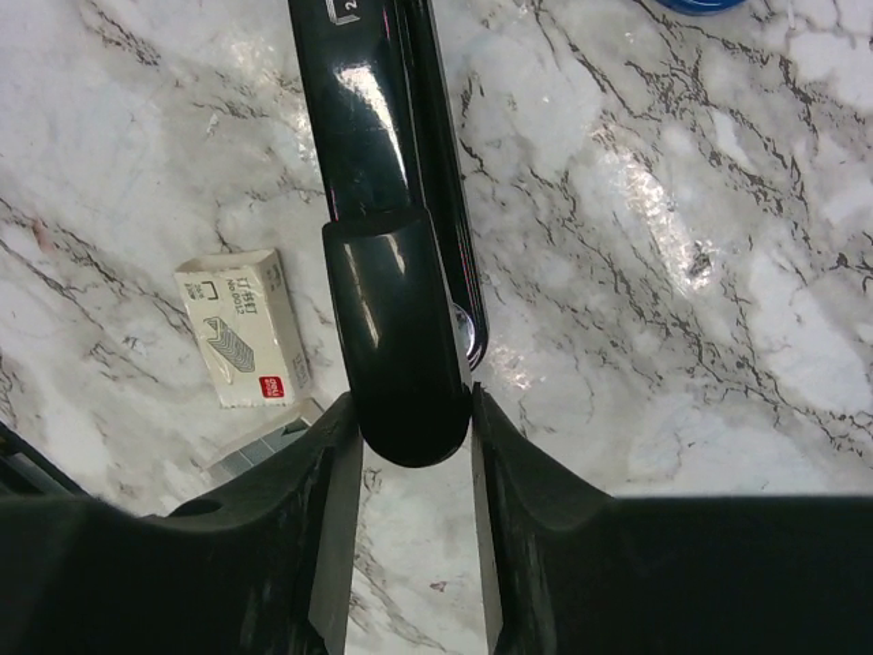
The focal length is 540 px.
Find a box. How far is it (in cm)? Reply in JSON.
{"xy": [235, 294], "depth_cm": 17.7}
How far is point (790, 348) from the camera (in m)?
0.182
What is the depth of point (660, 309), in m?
0.180
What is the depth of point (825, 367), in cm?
18.3
